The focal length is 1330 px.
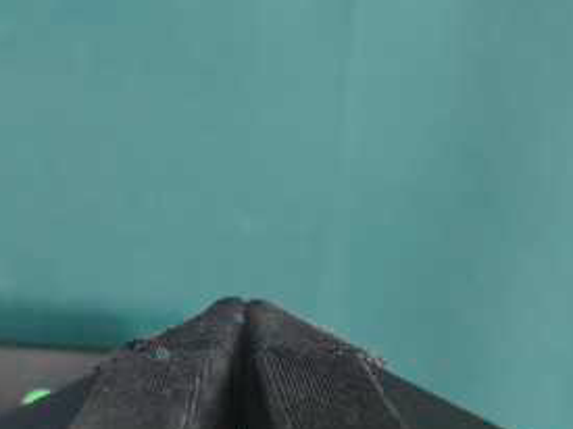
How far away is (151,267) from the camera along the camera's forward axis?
0.46m

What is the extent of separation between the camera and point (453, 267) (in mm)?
472

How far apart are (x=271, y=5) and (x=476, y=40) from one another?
7.1 cm

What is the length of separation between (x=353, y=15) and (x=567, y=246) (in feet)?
0.37

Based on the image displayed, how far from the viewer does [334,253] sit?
465 mm

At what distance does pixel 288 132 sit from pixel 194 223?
45 millimetres

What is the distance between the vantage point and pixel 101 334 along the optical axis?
0.46m

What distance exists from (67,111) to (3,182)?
33 millimetres

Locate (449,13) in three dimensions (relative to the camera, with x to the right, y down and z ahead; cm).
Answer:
(5.5, -6.8, 45.5)

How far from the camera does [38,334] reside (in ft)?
1.50

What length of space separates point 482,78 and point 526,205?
0.157ft

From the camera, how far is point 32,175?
0.45 metres

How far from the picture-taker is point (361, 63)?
0.45 m

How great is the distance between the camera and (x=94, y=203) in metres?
0.45

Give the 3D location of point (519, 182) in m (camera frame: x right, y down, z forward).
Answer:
(0.082, -0.011, 0.469)

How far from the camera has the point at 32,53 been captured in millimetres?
438

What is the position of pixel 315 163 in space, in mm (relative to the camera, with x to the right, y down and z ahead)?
(10, -18, 458)

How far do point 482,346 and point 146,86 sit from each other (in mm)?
152
